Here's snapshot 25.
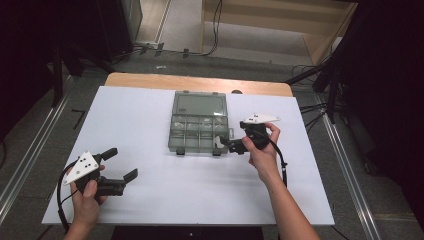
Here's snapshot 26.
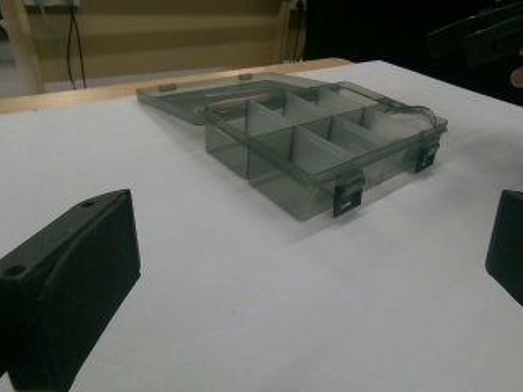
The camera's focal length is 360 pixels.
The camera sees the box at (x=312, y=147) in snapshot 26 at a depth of 28.2 centimetres.
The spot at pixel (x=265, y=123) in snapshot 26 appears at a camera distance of 31.8 centimetres.
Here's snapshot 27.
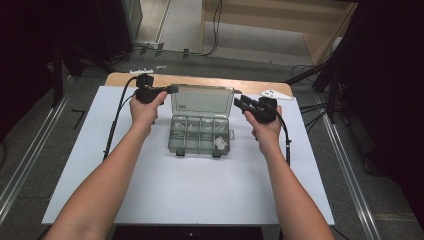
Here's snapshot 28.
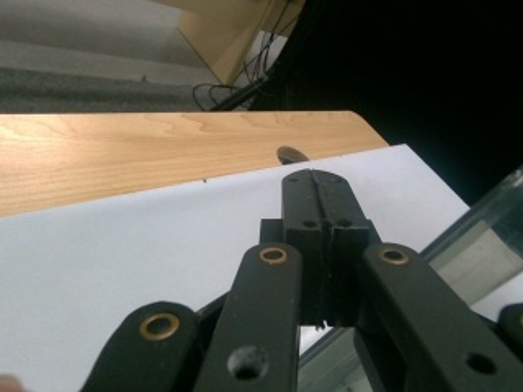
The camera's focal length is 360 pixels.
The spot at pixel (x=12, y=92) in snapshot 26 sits 210.2 centimetres from the camera.
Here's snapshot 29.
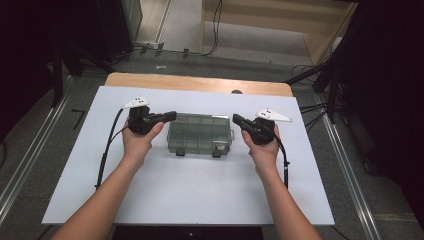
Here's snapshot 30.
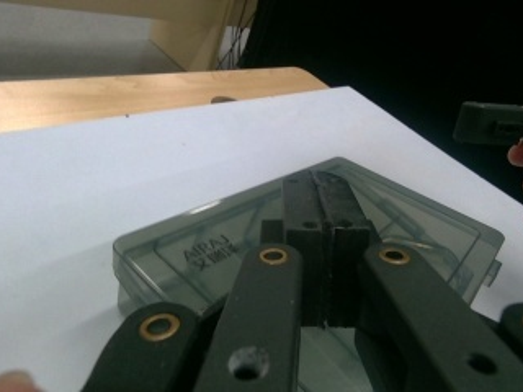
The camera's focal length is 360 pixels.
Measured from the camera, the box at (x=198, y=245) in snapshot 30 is 18.2 centimetres away.
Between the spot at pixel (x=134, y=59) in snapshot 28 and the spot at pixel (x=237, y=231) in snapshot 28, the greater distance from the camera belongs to the spot at pixel (x=134, y=59) in snapshot 28.
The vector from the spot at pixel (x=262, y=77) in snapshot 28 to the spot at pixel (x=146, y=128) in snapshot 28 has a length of 128.0 centimetres.
